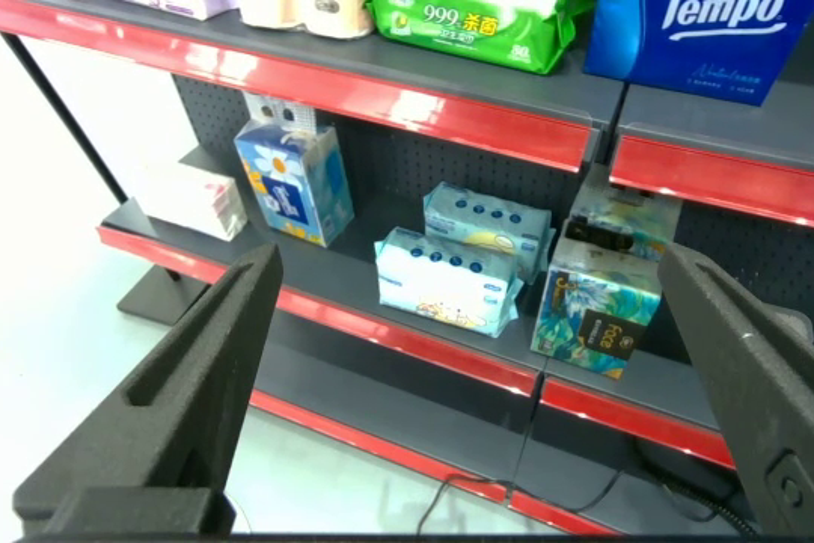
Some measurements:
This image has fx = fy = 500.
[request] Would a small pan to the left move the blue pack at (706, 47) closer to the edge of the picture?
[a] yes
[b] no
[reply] [a]
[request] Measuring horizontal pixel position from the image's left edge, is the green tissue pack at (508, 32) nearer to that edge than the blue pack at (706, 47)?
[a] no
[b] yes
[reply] [b]
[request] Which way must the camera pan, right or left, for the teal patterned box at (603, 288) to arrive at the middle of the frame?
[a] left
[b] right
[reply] [b]
